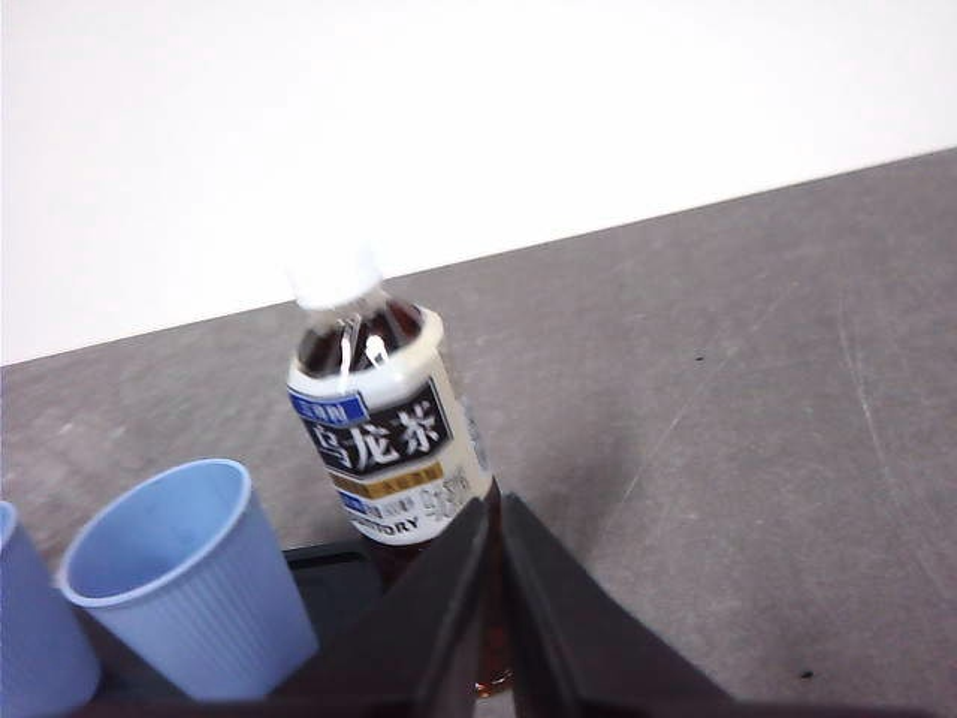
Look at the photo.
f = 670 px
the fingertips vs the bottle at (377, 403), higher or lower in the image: lower
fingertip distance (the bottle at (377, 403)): 11.8 cm
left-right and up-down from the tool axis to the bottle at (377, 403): 4.0 cm to the left, 2.7 cm down
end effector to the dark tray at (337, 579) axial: 20.7 cm
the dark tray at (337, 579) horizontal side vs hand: left
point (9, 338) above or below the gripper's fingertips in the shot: above
